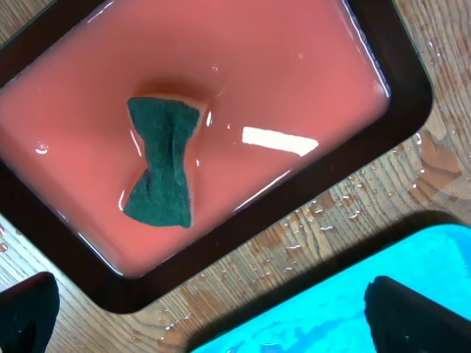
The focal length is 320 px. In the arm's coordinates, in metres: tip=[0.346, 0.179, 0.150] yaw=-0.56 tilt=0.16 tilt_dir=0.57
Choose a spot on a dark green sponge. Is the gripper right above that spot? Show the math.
Dark green sponge: pixel (165, 118)
Where the gripper would land: (198, 161)
Gap right in the picture ~ -0.022 m
Gap up in the picture ~ 0.035 m
Picture right, in the arm's axes = (cos(yaw), sin(yaw)) = (cos(-0.56), sin(-0.56)) = (0.847, -0.531)
Picture up, in the arm's axes = (-sin(yaw), cos(yaw)) = (0.531, 0.847)
Move = gap right * picture right + gap up * picture up = -0.022 * (0.847, -0.531) + 0.035 * (0.531, 0.847) = (0.000, 0.041) m
Target = tip + move = (0.346, 0.179) + (0.000, 0.041) = (0.346, 0.220) m
Distance to move = sqrt(0.000**2 + 0.041**2) = 0.041 m
Lined up (within 0.02 m)? 0.041 >= 0.02, so no
